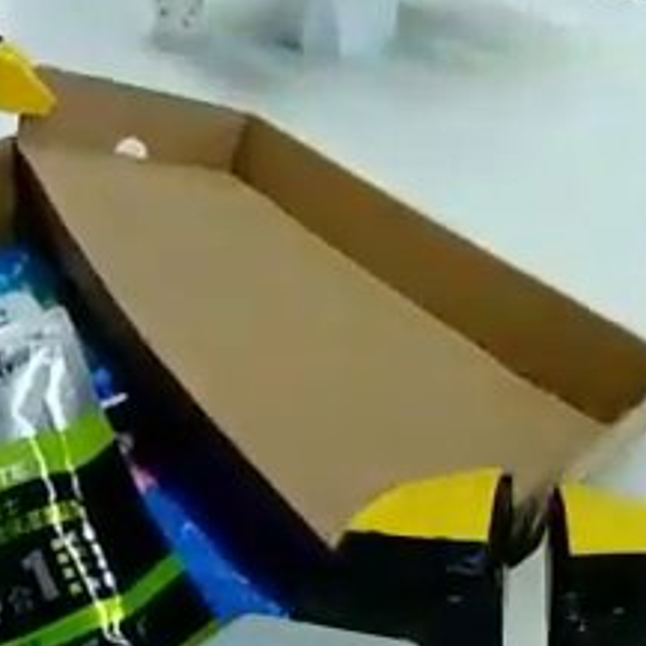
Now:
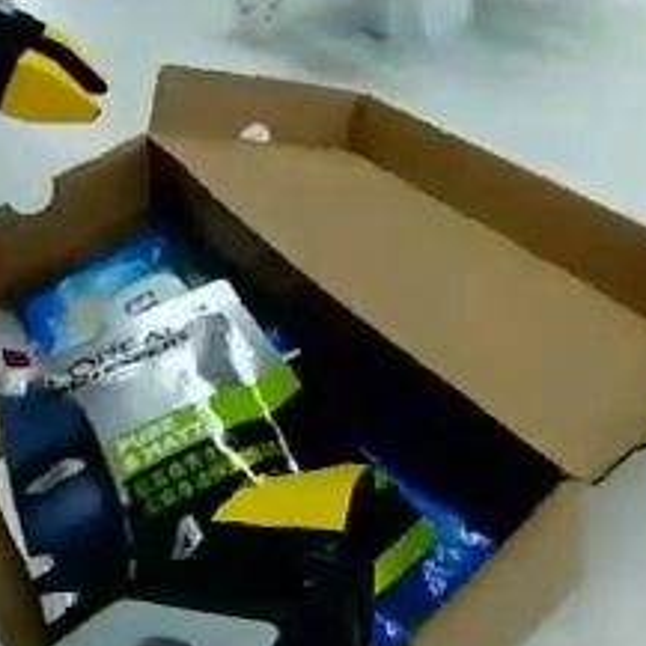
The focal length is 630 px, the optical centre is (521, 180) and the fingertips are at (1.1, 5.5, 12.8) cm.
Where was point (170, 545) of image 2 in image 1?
out of view
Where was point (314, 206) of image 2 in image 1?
[169, 235]
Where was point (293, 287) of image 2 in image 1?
[119, 325]
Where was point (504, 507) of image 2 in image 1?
[311, 590]
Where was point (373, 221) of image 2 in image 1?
[231, 254]
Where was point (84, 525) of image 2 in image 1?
out of view
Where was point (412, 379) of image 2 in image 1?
[212, 446]
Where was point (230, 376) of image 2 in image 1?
[46, 419]
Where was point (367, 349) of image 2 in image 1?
[175, 407]
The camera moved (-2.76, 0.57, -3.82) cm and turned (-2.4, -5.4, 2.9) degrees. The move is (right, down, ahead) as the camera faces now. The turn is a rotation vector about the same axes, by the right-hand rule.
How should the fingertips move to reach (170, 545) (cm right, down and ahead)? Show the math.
Same point in image 1: out of view, so can't triangulate
Depth by eye: about 13.8 cm
Right of the camera: about -10.1 cm
Down from the camera: about 10.5 cm
From the fingertips = (right, down, depth) - fingertips = (-10.1, 10.5, 13.8) - (1.1, 5.5, 12.8) = (-11.2, 5.0, 1.0) cm
Between the fingers? no
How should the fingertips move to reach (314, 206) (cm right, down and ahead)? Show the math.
Same point in image 1: (169, 235)
Lens distortion: too large to triangulate
Depth by eye: about 28.5 cm
Right of the camera: about -9.8 cm
Down from the camera: about 1.2 cm
From the fingertips = (right, down, depth) - fingertips = (-9.8, 1.2, 28.5) - (1.1, 5.5, 12.8) = (-10.9, -4.3, 15.7) cm
Between the fingers? no
